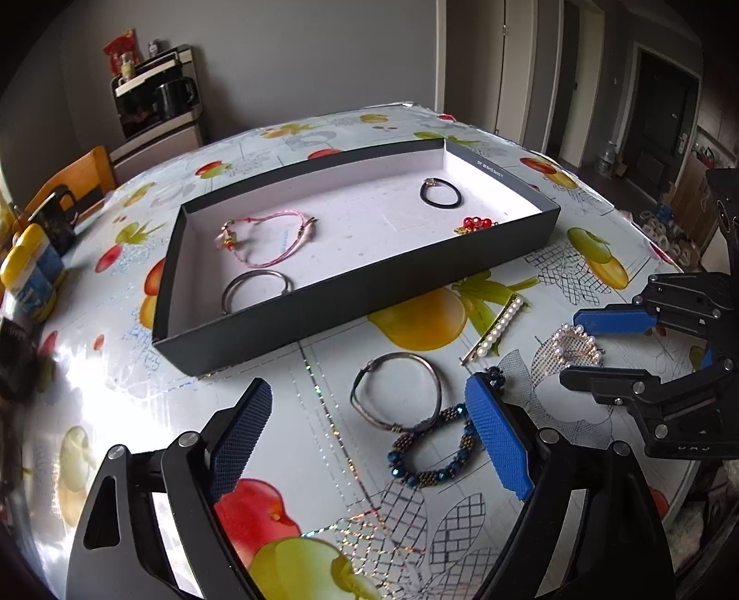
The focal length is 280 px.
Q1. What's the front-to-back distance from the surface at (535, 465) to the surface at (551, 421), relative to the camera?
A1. 61 millimetres

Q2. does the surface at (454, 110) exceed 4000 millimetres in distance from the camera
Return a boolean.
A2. false

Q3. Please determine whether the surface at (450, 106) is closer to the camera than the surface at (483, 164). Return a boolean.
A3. false

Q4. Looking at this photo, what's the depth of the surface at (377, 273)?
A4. 150 millimetres

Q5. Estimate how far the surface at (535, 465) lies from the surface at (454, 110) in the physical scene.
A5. 2361 millimetres

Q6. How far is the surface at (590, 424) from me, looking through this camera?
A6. 116 millimetres

